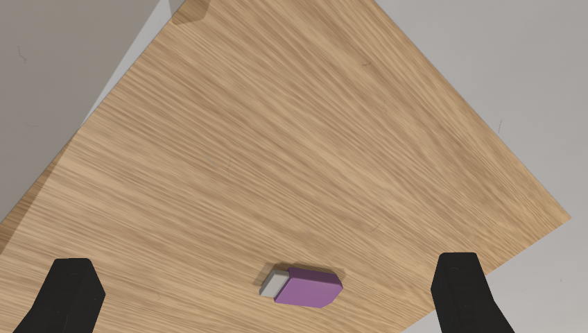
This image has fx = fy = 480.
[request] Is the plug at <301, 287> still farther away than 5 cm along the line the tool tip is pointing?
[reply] Yes.
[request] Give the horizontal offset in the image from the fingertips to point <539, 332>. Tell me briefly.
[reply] Around 22.2 cm to the right.
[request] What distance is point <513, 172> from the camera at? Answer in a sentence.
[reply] It's about 27.3 cm away.
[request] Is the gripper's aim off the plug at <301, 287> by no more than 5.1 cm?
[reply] No.
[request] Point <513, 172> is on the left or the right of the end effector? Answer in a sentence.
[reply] The answer is right.
